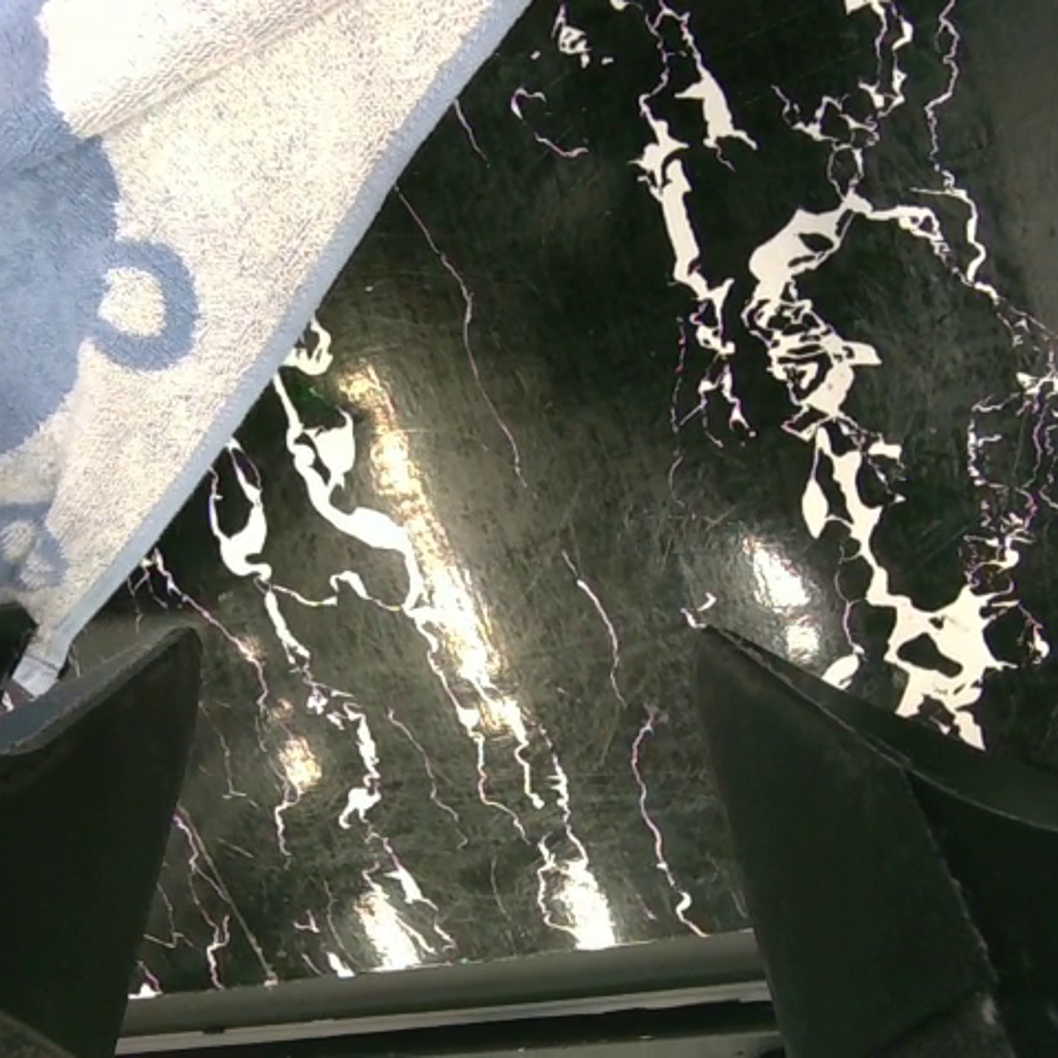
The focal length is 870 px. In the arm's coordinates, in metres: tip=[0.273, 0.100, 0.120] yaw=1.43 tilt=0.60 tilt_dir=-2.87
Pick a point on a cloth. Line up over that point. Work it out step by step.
Cloth: at (45, 230)
Where the gripper would land: (549, 484)
Offset right in the picture ≈ -0.153 m
Offset up in the picture ≈ 0.072 m
Picture right, in the arm's axes = (cos(yaw), sin(yaw)) = (cos(1.43), sin(1.43)) = (0.140, 0.990)
Picture up, in the arm's axes = (-sin(yaw), cos(yaw)) = (-0.990, 0.140)
Move = offset right × picture right + offset up × picture up = -0.153 × (0.140, 0.990) + 0.072 × (-0.990, 0.140) = (-0.093, -0.141) m
Target = tip + move = (0.273, 0.100) + (-0.093, -0.141) = (0.180, -0.041) m
Length of the move = √((-0.093)² + (-0.141)²) = 0.169 m
Lined up before the move (within 0.02 m)? 0.169 ≥ 0.02, so no
